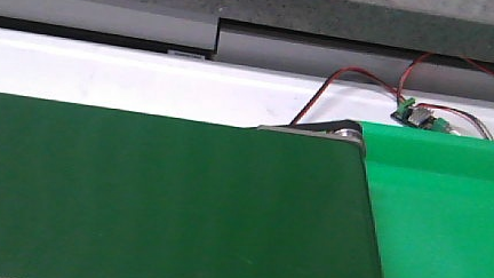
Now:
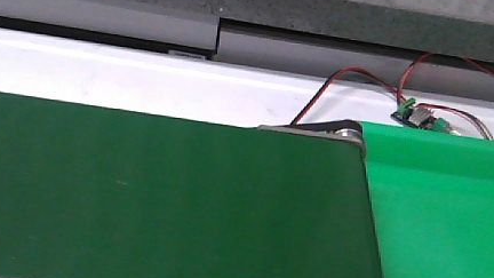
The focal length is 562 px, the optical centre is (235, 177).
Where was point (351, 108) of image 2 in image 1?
[351, 108]
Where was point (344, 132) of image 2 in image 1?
[344, 132]
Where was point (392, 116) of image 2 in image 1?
[392, 116]
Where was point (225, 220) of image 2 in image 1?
[225, 220]
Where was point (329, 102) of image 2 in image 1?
[329, 102]
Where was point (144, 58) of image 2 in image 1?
[143, 58]
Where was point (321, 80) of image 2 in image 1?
[321, 80]
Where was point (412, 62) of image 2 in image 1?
[412, 62]
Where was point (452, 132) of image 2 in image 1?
[452, 132]
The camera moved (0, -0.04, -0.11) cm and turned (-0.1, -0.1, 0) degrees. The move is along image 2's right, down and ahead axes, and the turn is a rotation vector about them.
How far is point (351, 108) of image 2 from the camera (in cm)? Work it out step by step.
Same point in image 1: (351, 108)
Lens distortion: small
Without the rotation = (351, 108) rotated by (0.1, 0.1, 0) degrees = (352, 107)
Disparity in x = 352 - 351 = 1 px, too small to triangulate
Estimated depth ~ 54.1 cm
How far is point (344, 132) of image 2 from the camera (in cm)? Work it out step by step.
Same point in image 1: (344, 132)
Lens distortion: small
Without the rotation = (344, 132) rotated by (0.1, 0.1, 0) degrees = (345, 131)
Disparity in x = 345 - 344 = 1 px, too small to triangulate
Estimated depth ~ 40.8 cm
